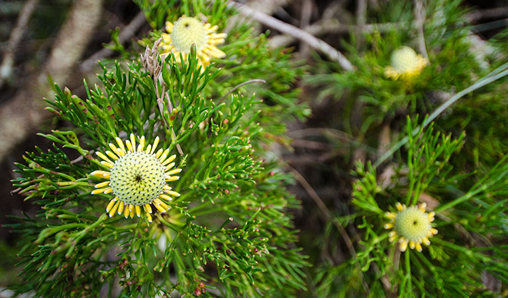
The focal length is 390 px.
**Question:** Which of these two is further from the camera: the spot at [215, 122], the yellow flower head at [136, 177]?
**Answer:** spot at [215, 122]

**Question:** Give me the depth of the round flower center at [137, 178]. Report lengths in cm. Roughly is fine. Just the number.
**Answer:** 18

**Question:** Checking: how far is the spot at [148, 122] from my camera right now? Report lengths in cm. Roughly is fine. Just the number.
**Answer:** 20

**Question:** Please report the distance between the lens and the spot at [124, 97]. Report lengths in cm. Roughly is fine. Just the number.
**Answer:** 19

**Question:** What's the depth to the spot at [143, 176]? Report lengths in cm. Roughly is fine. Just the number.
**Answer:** 18

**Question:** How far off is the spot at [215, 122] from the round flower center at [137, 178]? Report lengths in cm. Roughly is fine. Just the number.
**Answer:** 5

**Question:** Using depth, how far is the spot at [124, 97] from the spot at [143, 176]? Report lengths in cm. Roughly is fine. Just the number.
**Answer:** 4

